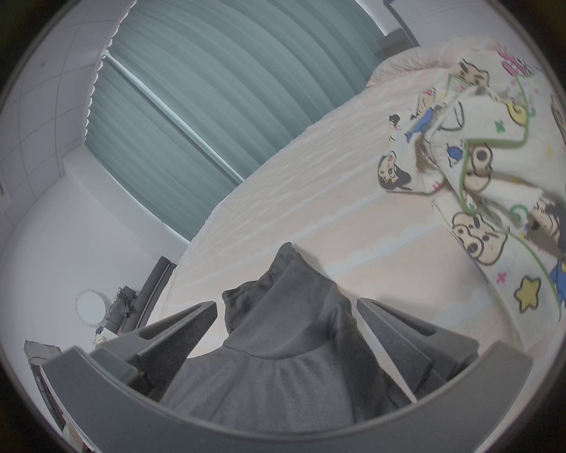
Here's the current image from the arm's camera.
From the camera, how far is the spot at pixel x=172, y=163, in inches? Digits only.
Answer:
54.0
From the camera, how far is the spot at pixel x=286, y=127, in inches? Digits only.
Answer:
43.9
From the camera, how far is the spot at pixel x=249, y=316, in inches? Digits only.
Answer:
6.7
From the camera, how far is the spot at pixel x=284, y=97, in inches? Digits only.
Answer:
37.6
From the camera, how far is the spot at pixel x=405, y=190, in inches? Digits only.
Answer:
5.3
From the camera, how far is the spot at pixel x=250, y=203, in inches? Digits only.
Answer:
21.9
